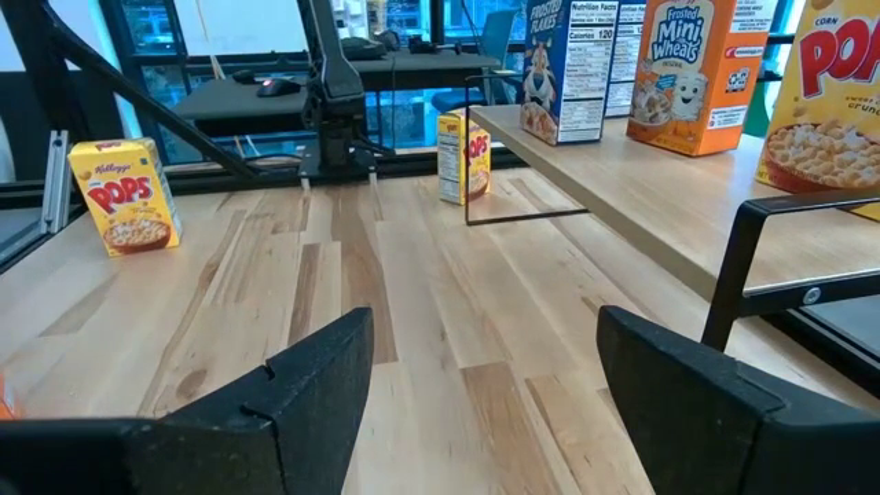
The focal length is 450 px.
Estimate the true distance between the blue cereal box at (569, 25) and the yellow box at (114, 165).
Options: 19.1 cm | 30.1 cm | 47.5 cm
47.5 cm
The yellow box at (114, 165) length?
Options: 12.5 cm | 22.1 cm
12.5 cm
i need the depth for the yellow box at (114, 165)
Options: 29.4 cm | 47.1 cm | 75.3 cm | 18.4 cm
47.1 cm
How far back from the lens is the blue cereal box at (569, 25)?
Options: 120.2 cm | 15.5 cm | 30.7 cm | 60.7 cm
30.7 cm
